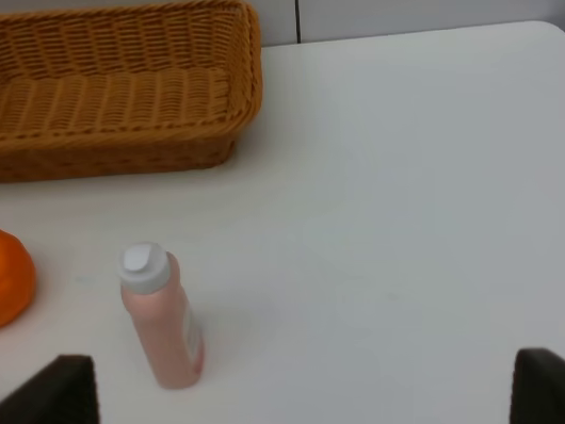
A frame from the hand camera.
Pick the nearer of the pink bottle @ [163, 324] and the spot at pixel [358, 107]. The pink bottle @ [163, 324].
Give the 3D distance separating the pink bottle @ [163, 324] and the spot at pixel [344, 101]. About 0.329 meters.
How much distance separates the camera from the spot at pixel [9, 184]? About 0.555 meters.
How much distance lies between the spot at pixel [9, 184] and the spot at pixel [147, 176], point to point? About 0.116 meters.
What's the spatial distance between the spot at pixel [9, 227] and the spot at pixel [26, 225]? About 0.013 meters.
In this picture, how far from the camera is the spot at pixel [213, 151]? About 0.537 meters.
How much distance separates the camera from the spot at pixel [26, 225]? About 0.523 meters.
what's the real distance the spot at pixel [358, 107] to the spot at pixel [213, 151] About 0.155 meters.
